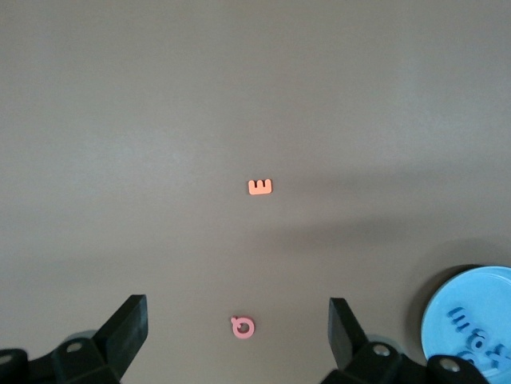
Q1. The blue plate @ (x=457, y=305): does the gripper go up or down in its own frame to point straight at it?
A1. Go down.

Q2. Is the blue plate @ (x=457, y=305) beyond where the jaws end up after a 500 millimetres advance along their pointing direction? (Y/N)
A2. N

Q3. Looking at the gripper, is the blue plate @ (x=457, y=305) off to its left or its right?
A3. Right, judging by the image.

